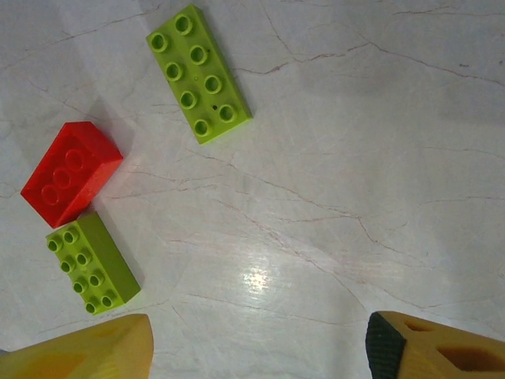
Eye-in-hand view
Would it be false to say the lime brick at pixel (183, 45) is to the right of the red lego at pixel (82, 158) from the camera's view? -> No.
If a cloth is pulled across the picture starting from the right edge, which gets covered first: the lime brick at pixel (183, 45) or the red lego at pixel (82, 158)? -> The lime brick.
